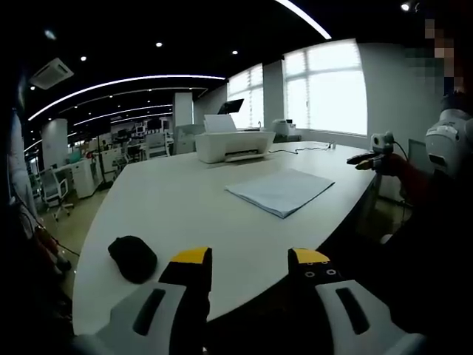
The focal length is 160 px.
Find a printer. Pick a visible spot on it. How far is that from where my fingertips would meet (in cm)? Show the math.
Where the fingertips would meet: at (244, 237), depth ≈ 12.4 cm
Printer: at (219, 147), depth ≈ 74.0 cm
Ahead = object depth - fingertip depth = 74.0 - 12.4 = 61.6 cm
Right of the fingertips ≈ -13.5 cm
Down from the fingertips ≈ -19.6 cm
Total distance = √(ahead² + right² + down²) = √(61.6² + (-13.5)² + (-19.6)²) = 66.0 cm
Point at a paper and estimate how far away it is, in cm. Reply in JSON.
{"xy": [217, 123], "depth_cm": 101.0}
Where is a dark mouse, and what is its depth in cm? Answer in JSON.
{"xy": [135, 259], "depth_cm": 14.8}
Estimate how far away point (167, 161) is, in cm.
88.9
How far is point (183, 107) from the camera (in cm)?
509.5
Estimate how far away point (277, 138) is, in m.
2.779
